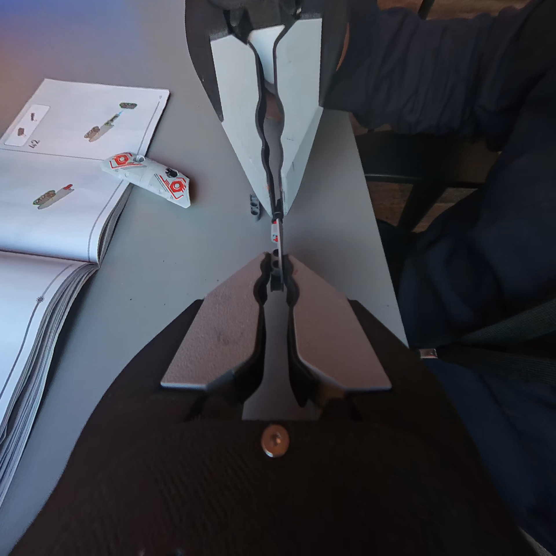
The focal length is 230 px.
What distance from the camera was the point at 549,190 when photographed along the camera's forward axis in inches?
6.08

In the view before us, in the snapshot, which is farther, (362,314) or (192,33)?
(192,33)

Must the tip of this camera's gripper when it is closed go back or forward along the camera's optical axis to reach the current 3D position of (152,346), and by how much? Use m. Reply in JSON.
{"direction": "back", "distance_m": 0.077}

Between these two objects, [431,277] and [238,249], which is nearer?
[238,249]

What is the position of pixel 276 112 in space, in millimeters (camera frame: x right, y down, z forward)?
(-2, -140, 197)

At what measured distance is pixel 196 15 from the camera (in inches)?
5.16

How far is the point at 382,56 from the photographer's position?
22.1cm

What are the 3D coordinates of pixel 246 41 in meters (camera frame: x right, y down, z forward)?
(-0.019, -0.144, 0.142)

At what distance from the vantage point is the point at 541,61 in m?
0.196

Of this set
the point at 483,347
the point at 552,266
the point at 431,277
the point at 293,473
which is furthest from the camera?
the point at 431,277

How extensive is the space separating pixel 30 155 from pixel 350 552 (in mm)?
316

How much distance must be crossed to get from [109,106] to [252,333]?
28.6 centimetres

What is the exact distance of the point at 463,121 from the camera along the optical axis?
268mm

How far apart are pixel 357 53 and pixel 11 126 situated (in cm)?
32.4

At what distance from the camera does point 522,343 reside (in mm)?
162

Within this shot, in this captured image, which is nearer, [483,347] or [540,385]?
[540,385]

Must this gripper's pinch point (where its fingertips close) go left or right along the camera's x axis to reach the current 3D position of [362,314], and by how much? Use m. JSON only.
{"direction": "right", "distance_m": 0.032}

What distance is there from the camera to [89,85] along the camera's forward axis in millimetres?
238

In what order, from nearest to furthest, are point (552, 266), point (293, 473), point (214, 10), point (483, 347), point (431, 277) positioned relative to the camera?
point (293, 473) → point (214, 10) → point (552, 266) → point (483, 347) → point (431, 277)

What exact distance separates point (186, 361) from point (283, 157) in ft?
0.416

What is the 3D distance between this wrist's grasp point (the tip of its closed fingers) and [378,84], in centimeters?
22.4

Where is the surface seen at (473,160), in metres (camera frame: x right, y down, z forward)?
(0.276, -0.166, 0.330)

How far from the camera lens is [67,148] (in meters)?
0.206

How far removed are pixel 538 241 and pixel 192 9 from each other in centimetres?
25.8

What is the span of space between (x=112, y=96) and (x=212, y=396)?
1.020 feet

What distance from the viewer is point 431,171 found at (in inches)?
12.57

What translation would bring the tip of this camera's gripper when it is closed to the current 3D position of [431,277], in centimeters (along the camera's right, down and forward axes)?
(15.1, 1.5, 7.7)
